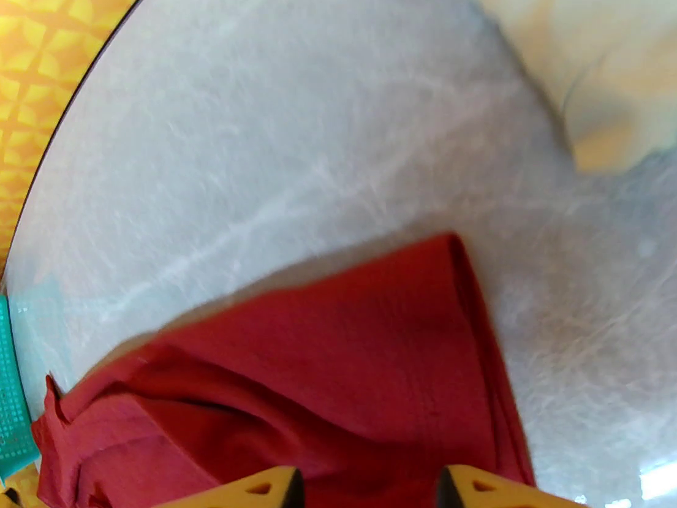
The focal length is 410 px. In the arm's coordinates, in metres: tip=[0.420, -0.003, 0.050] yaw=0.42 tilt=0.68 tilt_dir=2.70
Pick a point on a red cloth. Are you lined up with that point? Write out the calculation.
Red cloth: at (366, 378)
Spot straight below the gripper: (420, 420)
Offset right in the image ≈ -0.018 m
Offset up in the image ≈ 0.013 m
Image right, in the arm's axes = (cos(yaw), sin(yaw)) = (cos(0.42), sin(0.42)) = (0.913, 0.408)
Image up, in the arm's axes = (-sin(yaw), cos(yaw)) = (-0.408, 0.913)
Move = offset right · image right + offset up · image up = -0.018 · (0.913, 0.408) + 0.013 · (-0.408, 0.913) = (-0.022, 0.005) m
Goal = tip + move = (0.420, -0.003) + (-0.022, 0.005) = (0.398, 0.002) m
Distance to move = √((-0.022)² + 0.005²) = 0.023 m
Lined up (within 0.02 m)? 0.023 ≥ 0.02, so no
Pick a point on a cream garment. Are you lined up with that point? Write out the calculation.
Cream garment: at (630, 25)
Spot straight below the gripper: (420, 420)
Offset right in the image ≈ 0.066 m
Offset up in the image ≈ 0.101 m
Image right, in the arm's axes = (cos(yaw), sin(yaw)) = (cos(0.42), sin(0.42)) = (0.913, 0.408)
Image up, in the arm's axes = (-sin(yaw), cos(yaw)) = (-0.408, 0.913)
Move = offset right · image right + offset up · image up = 0.066 · (0.913, 0.408) + 0.101 · (-0.408, 0.913) = (0.019, 0.119) m
Goal = tip + move = (0.420, -0.003) + (0.019, 0.119) = (0.439, 0.116) m
Distance to move = √(0.019² + 0.119²) = 0.121 m
Lined up (within 0.02 m)? 0.121 ≥ 0.02, so no
